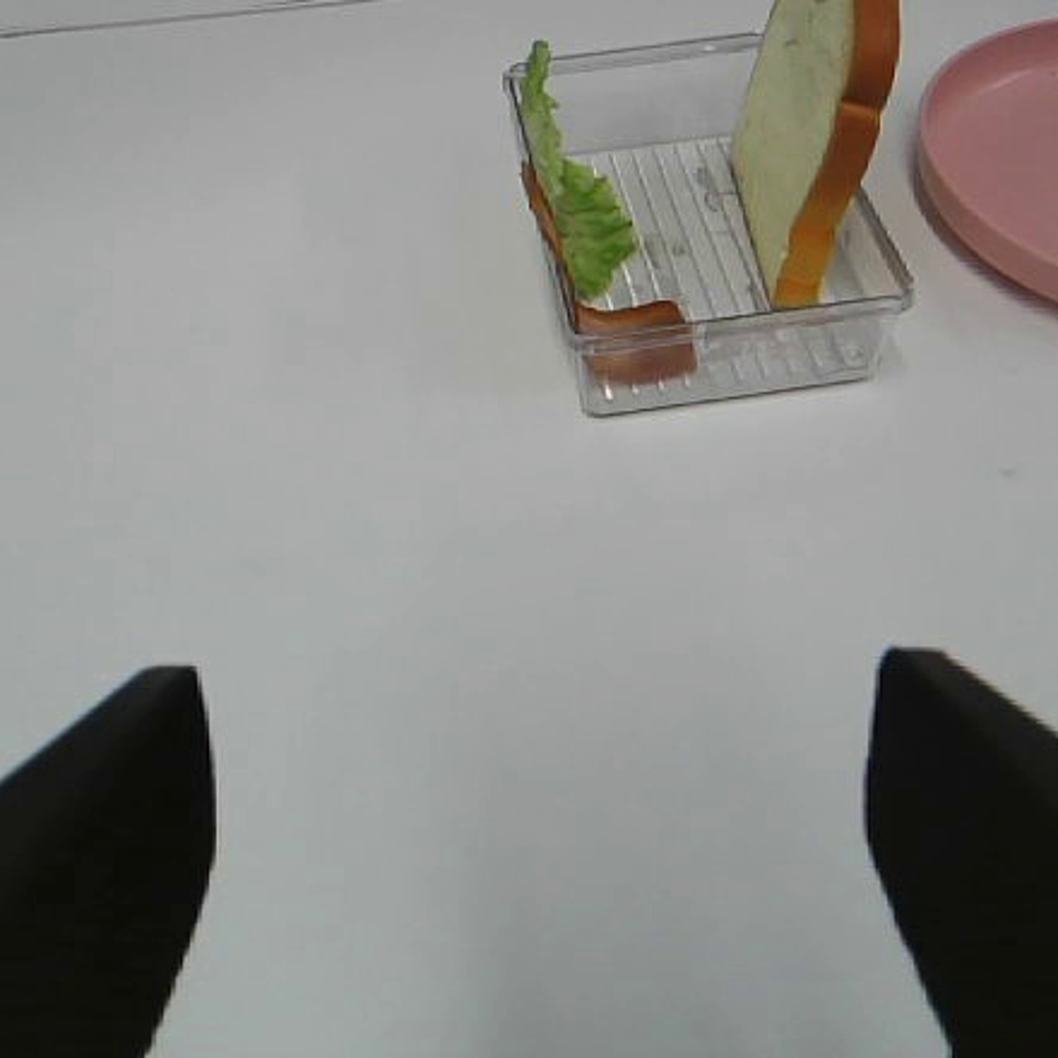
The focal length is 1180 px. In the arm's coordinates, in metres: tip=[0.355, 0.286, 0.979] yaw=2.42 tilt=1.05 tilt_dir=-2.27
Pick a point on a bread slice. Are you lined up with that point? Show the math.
Bread slice: at (809, 123)
Spot straight below the gripper: below the image
Offset right in the image ~ 0.109 m
Offset up in the image ~ 0.335 m
Image right, in the arm's axes = (cos(yaw), sin(yaw)) = (cos(2.42), sin(2.42)) = (-0.751, 0.661)
Image up, in the arm's axes = (-sin(yaw), cos(yaw)) = (-0.661, -0.751)
Move = offset right * image right + offset up * image up = 0.109 * (-0.751, 0.661) + 0.335 * (-0.661, -0.751) = (-0.303, -0.180) m
Goal = tip + move = (0.355, 0.286) + (-0.303, -0.180) = (0.052, 0.106) m
Distance to move = sqrt((-0.303)**2 + (-0.180)**2) = 0.352 m
Lined up (within 0.02 m)? 0.352 >= 0.02, so no
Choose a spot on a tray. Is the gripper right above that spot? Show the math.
Tray: at (732, 364)
Spot straight below the gripper: below the image
Offset right in the image ~ 0.077 m
Offset up in the image ~ 0.259 m
Image right, in the arm's axes = (cos(yaw), sin(yaw)) = (cos(2.42), sin(2.42)) = (-0.751, 0.661)
Image up, in the arm's axes = (-sin(yaw), cos(yaw)) = (-0.661, -0.751)
Move = offset right * image right + offset up * image up = 0.077 * (-0.751, 0.661) + 0.259 * (-0.661, -0.751) = (-0.229, -0.144) m
Goal = tip + move = (0.355, 0.286) + (-0.229, -0.144) = (0.126, 0.142) m
Distance to move = sqrt((-0.229)**2 + (-0.144)**2) = 0.271 m
Lined up (within 0.02 m)? 0.271 >= 0.02, so no
